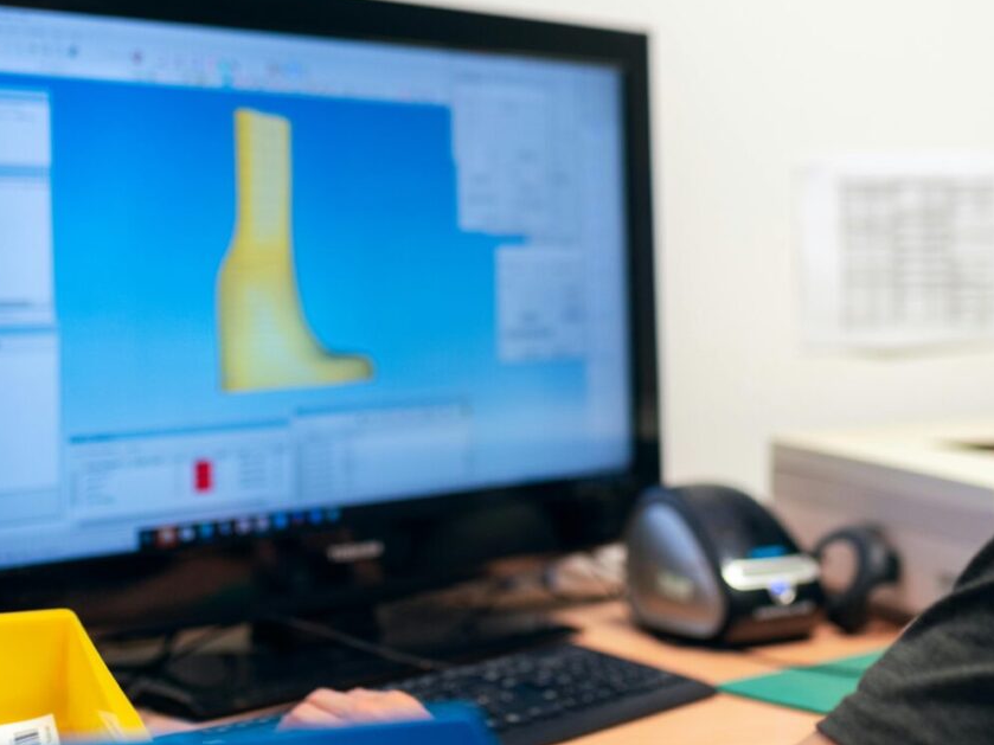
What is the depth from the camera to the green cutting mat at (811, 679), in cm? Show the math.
Edge pixels: (721, 685), (882, 655)
Physical size across the line of sight ≈ 12.5 cm
Apparent size = √((882 − 721)² + (685 − 655)²) = 164 px
Focal length ≈ 1340 px
Distance from the camera = focal length × physical size ÷ apparent size = 1340 × 12.5 ÷ 164 = 102.1 cm
